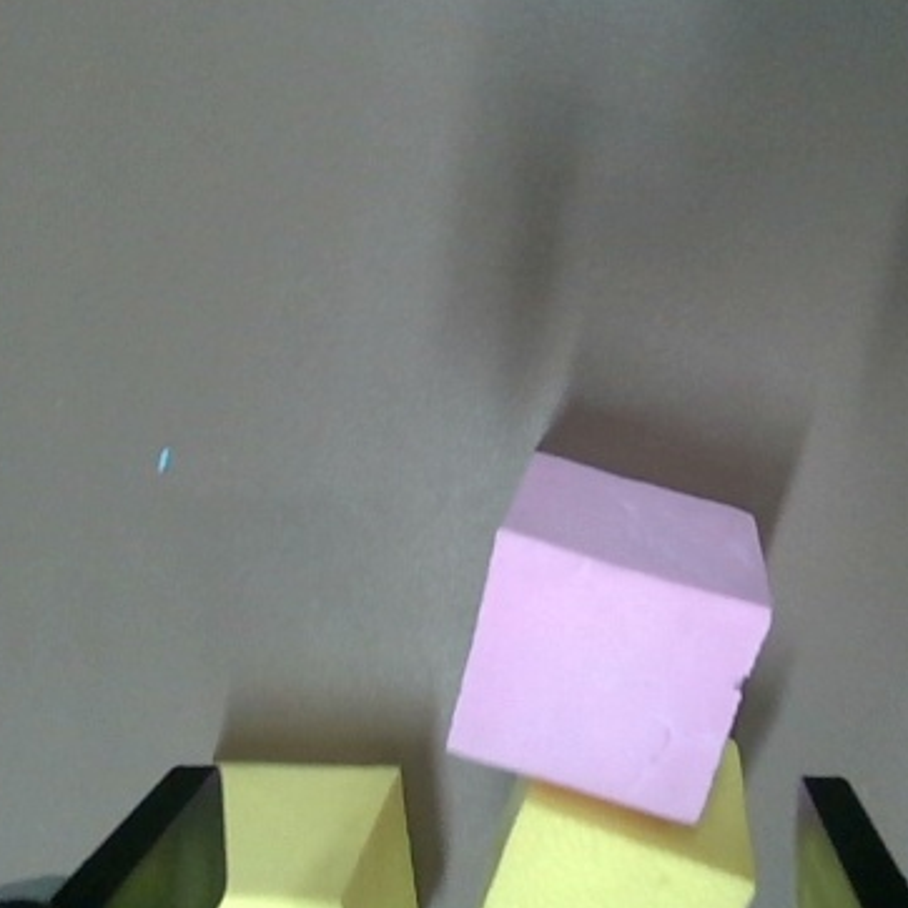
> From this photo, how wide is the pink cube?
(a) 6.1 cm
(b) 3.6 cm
(a)
